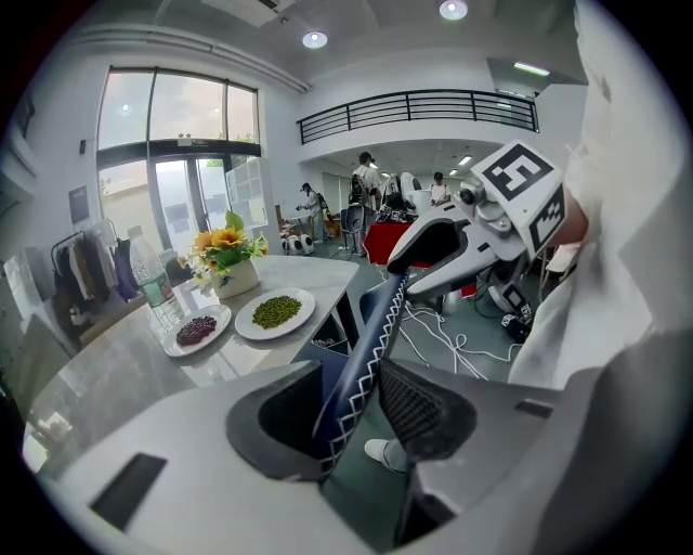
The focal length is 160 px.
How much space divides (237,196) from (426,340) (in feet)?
12.323

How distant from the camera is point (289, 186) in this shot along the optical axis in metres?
4.100

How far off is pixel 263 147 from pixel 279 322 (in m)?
4.952

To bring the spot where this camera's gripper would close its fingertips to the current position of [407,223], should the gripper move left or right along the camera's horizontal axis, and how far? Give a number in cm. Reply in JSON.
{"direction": "right", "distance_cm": 41.5}

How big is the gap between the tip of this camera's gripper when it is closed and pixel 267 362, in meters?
0.164

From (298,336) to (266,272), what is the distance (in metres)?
0.345

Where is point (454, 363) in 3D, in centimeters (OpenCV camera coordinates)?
(68.0, 55.5, 88.8)

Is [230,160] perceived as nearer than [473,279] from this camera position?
No

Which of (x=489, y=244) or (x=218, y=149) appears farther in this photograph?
(x=218, y=149)

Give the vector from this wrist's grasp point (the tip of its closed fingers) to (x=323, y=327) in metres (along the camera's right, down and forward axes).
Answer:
(-0.177, 0.261, 0.897)

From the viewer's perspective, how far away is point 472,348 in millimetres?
960

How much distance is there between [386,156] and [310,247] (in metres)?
4.462

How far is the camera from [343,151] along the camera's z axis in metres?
3.765

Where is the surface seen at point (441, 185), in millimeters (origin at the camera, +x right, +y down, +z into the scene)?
(1713, -1740, 2591)

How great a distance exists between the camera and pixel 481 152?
10.701ft

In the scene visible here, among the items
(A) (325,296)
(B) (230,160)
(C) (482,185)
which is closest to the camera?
(C) (482,185)

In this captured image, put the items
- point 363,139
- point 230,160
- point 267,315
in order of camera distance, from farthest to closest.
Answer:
1. point 363,139
2. point 230,160
3. point 267,315

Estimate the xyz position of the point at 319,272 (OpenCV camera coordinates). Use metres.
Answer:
(-0.086, -0.017, 0.467)

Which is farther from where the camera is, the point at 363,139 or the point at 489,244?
the point at 363,139

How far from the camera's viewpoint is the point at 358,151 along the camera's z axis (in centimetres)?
407.9

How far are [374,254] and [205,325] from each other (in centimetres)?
116.2

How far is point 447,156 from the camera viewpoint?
4.139 meters

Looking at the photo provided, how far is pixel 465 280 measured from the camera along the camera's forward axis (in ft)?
0.460

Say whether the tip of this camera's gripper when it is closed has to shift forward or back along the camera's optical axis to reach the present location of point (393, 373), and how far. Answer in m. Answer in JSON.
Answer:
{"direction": "back", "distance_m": 0.026}

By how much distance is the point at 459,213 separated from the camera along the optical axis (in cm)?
16.0

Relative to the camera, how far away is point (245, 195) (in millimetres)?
2568

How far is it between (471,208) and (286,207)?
15.660ft
